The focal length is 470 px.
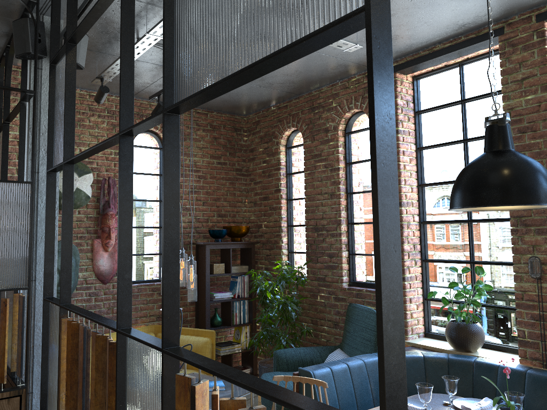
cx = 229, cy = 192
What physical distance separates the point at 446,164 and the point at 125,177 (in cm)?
340

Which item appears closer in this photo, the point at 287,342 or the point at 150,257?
the point at 287,342

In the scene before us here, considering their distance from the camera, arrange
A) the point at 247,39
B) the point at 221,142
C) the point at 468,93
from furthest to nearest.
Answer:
1. the point at 221,142
2. the point at 468,93
3. the point at 247,39

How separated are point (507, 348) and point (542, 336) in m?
0.47

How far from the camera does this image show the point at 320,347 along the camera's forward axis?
14.7 ft

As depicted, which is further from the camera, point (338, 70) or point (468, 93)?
point (338, 70)

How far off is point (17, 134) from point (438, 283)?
13.2 feet

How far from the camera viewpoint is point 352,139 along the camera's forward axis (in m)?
4.86

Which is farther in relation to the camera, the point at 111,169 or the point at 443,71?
the point at 111,169

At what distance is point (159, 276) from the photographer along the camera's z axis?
5482mm

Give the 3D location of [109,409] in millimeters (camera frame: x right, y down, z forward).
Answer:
(-401, 735, 1594)

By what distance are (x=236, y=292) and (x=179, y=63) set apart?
4513 millimetres

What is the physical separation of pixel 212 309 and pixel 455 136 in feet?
10.8

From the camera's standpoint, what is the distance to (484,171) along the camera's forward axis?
2388 millimetres

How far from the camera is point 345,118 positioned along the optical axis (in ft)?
15.8

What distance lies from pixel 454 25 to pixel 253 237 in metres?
3.30

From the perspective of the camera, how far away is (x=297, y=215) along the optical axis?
5498 millimetres

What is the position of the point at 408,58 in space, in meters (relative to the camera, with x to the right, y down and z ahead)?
(1.60, -1.19, 4.18)

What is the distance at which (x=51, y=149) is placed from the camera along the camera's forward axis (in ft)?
8.26

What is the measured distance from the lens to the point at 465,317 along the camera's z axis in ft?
12.5

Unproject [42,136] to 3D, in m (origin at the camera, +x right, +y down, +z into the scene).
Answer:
(-1.30, -0.39, 3.29)

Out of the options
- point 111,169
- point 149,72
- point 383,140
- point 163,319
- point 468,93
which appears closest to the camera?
point 383,140

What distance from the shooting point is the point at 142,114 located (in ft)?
17.7
